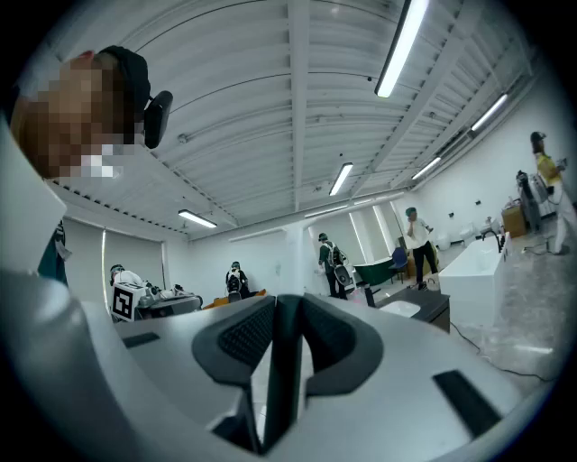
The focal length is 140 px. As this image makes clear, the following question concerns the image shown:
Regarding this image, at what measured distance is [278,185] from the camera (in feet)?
8.776

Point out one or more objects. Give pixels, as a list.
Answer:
- handle (284, 370)

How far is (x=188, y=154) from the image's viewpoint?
4.411 ft

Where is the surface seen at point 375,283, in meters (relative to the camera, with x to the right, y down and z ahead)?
(2.156, 1.426, 2.903)

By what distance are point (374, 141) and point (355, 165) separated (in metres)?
0.713

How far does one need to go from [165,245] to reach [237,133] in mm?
3492

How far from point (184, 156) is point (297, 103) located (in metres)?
1.454

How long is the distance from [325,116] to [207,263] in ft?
14.460

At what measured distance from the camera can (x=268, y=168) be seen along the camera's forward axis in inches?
82.77

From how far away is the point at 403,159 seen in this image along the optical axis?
259.1 centimetres

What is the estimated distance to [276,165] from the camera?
6.872ft

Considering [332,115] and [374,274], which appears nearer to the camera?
[332,115]

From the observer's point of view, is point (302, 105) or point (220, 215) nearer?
point (302, 105)

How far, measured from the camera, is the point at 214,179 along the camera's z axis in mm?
1936

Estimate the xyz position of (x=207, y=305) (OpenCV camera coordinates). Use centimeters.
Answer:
(-231.8, 224.9, 321.1)

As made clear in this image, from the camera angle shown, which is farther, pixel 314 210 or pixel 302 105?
pixel 314 210

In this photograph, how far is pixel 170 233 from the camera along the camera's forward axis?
10.057 feet

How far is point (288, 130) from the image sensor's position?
149.2 cm
